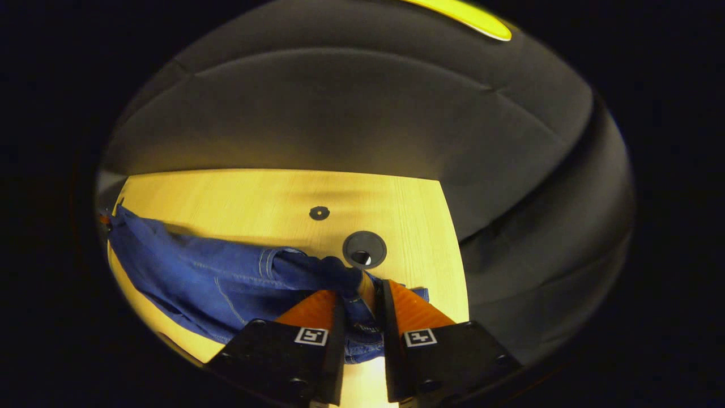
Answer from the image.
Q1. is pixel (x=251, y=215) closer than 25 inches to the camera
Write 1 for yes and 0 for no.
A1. 1

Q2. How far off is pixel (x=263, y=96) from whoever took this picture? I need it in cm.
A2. 18.3 centimetres

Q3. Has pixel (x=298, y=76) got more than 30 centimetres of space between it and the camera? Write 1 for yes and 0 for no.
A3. 0

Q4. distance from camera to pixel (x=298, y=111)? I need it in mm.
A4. 216 millimetres

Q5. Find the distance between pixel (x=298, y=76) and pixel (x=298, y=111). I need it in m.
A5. 0.064 metres

